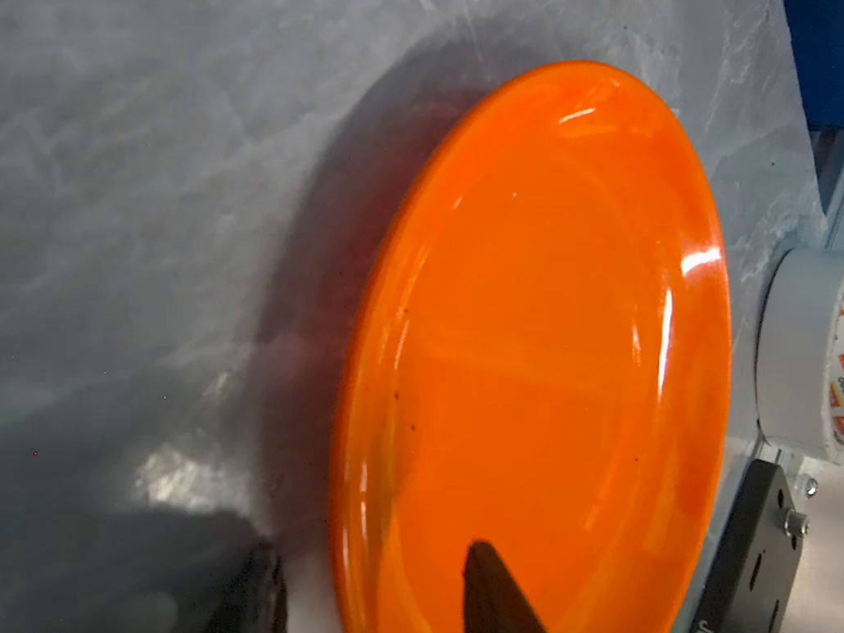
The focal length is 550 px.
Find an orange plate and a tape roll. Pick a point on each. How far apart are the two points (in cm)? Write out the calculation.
Orange plate: pixel (537, 391), depth ≈ 13.6 cm
Tape roll: pixel (815, 334), depth ≈ 23.2 cm
Offset across the image ≈ 14.6 cm
Depth offset = 23.2 − 13.6 = 9.6 cm
Total distance = √(offset across the image² + depth offset²) = √(14.6² + 9.6²) = 17.5 cm
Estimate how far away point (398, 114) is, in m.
0.112
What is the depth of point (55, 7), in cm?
7.4
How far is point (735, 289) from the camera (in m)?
0.225
